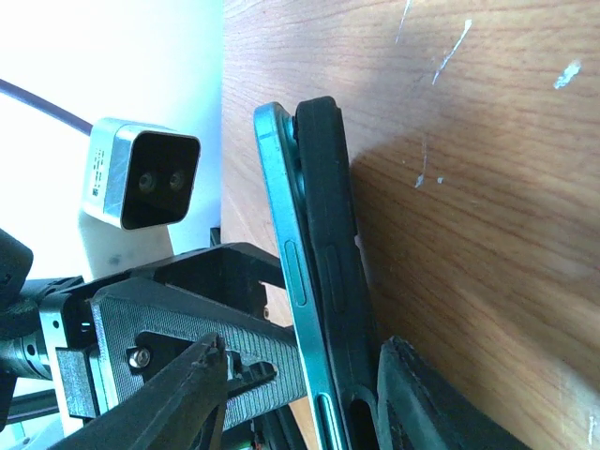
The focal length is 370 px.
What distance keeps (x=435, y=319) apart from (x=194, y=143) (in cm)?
12.6

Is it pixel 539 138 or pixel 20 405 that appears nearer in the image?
pixel 539 138

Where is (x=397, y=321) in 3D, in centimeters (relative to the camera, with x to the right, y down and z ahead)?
(3.9, 3.9, 14.6)

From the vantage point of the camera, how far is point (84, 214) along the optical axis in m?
0.154

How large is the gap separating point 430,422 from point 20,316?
0.656 feet

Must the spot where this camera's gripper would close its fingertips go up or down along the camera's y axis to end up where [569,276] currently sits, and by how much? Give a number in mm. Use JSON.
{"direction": "up", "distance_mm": 21}

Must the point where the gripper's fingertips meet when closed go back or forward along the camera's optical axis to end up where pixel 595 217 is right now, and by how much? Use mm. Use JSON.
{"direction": "back", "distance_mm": 19}

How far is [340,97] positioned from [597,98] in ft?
0.369

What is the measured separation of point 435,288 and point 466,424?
74 millimetres

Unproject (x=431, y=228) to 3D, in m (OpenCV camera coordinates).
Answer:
(0.045, 0.002, 0.124)

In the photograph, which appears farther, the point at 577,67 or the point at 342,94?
the point at 342,94

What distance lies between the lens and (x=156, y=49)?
0.458m

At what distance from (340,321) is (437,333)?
0.150 ft

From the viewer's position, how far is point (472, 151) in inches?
4.15

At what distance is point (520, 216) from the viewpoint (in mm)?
93

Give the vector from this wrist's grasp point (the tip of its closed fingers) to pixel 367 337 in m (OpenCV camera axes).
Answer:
(0.017, -0.002, 0.003)

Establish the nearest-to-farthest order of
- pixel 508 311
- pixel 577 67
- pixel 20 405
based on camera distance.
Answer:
pixel 577 67
pixel 508 311
pixel 20 405

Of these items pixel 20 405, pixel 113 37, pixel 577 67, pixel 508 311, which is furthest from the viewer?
pixel 20 405

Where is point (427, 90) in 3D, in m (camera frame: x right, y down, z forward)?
(0.042, -0.044, 0.120)

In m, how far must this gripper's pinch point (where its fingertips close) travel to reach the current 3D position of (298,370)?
0.026

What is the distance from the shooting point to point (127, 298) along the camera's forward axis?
123 mm

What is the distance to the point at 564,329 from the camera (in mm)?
85

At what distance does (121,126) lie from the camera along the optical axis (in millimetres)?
141

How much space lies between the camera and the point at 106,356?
12.3 centimetres

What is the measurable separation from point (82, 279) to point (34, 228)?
0.399 meters

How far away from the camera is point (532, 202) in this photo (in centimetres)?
9.0

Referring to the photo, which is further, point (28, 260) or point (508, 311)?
point (28, 260)
